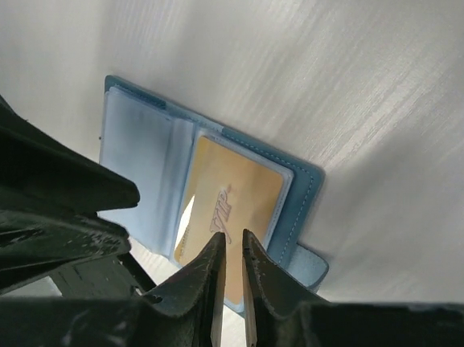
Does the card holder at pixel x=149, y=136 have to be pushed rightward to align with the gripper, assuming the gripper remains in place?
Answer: yes
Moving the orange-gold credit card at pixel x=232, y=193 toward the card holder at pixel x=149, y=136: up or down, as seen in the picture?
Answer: up
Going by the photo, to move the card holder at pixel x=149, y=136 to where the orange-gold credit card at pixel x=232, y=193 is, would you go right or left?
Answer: right
